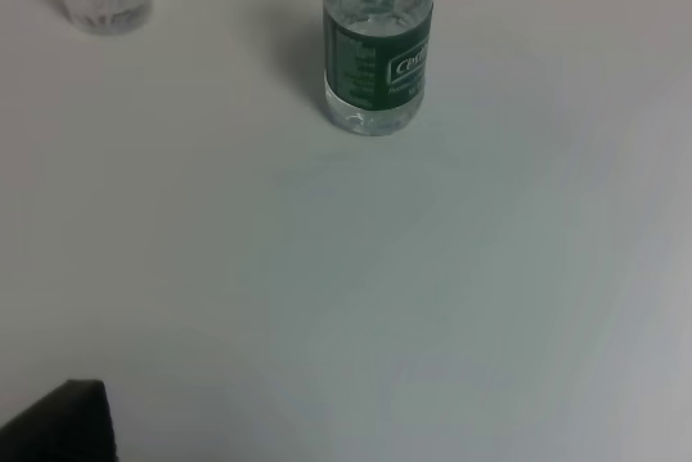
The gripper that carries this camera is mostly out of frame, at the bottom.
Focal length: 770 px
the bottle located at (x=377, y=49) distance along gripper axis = 0.31 meters.
